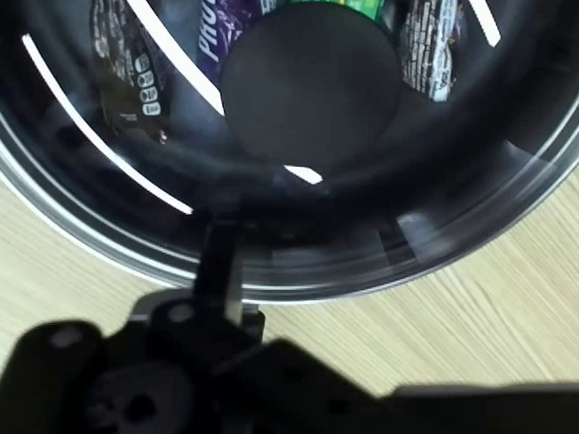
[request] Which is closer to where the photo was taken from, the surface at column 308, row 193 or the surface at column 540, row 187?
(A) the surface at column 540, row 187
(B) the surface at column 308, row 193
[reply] A
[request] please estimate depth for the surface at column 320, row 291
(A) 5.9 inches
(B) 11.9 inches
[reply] B
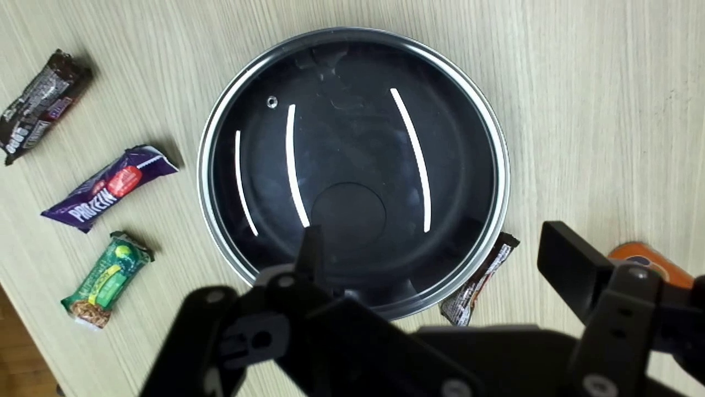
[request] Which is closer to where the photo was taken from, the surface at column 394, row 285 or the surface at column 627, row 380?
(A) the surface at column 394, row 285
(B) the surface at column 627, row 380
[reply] B
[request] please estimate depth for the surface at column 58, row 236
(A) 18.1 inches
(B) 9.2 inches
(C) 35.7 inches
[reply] A
